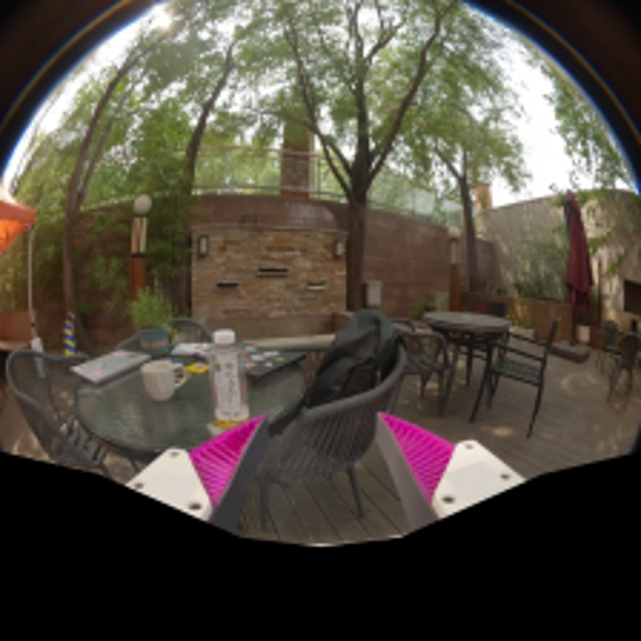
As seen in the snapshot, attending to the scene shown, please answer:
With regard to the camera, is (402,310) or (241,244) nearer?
(241,244)

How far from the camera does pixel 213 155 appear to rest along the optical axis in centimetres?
306.4

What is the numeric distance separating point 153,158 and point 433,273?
217.86 inches

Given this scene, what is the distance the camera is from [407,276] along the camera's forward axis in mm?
4692

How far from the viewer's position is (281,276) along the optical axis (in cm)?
396.2

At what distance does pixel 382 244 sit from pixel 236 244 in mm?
2578

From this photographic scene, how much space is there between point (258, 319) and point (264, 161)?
8.561 ft

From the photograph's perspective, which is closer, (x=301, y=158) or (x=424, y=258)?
(x=301, y=158)

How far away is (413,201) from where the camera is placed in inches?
172.23

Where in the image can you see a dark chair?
(339,402)

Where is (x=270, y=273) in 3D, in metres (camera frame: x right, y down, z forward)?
(-0.825, -0.731, 3.893)

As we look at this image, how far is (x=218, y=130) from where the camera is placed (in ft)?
9.57

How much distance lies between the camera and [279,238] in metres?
3.84

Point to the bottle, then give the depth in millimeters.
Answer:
(230,376), 461 millimeters

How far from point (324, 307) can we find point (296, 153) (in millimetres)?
2751

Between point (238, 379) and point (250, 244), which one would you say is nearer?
point (238, 379)

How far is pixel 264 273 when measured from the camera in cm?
386.0

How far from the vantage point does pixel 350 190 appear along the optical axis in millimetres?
3904

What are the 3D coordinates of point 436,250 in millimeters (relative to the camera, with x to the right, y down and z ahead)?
(2454, -1476, 4838)

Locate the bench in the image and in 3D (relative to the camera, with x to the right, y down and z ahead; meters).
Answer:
[130,410], at (-0.458, 0.219, 0.430)
